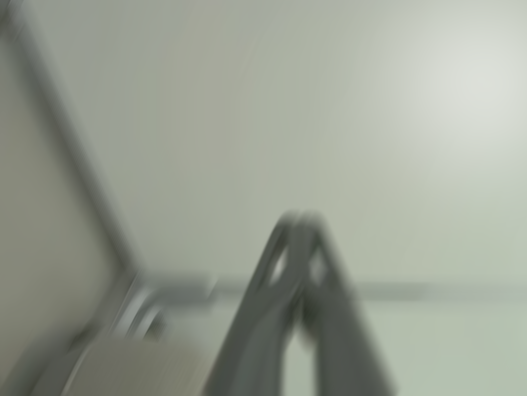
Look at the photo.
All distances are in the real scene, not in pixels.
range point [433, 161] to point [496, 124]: 11.1 cm
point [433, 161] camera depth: 65.4 cm
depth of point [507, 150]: 61.9 cm
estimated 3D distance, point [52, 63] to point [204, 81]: 25.0 cm
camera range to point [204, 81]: 64.2 cm
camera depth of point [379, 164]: 67.3 cm
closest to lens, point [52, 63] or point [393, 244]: point [52, 63]
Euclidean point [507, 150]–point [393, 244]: 26.5 cm
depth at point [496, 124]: 60.1 cm
